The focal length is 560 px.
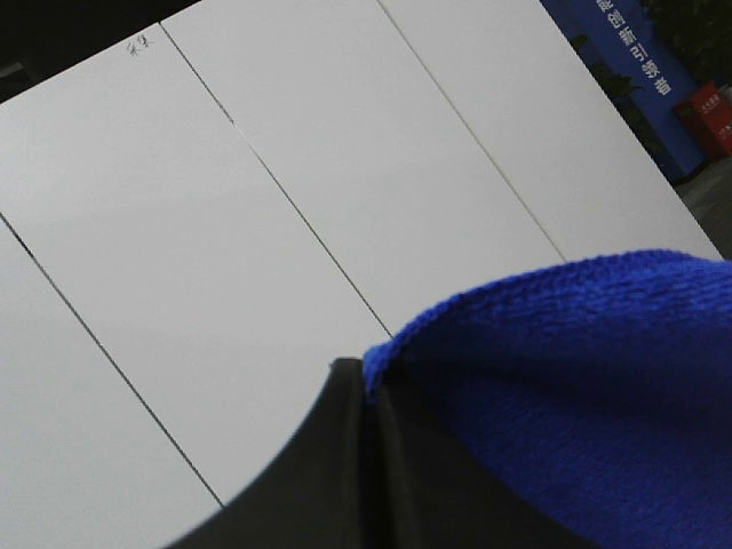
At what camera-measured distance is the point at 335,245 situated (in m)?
1.023

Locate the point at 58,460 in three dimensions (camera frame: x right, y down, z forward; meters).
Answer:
(-0.450, 0.311, 0.841)

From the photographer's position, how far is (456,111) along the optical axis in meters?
1.141

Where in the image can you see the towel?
(571, 379)

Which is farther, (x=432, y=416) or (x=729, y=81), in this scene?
(x=729, y=81)

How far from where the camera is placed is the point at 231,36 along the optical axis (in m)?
1.023

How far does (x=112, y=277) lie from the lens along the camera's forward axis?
903 mm

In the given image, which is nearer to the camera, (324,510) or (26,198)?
(324,510)

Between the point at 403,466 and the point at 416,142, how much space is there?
1057mm

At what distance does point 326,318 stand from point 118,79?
534mm

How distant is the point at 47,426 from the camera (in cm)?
84.4

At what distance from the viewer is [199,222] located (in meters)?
0.957

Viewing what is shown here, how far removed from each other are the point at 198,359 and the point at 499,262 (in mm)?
589

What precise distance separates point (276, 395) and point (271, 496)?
0.913 meters

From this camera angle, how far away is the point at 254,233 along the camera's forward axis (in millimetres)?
983

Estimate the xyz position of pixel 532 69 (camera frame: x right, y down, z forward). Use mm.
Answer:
(358, -384, 1209)

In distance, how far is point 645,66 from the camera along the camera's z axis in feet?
11.646

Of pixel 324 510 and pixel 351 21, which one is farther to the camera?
pixel 351 21
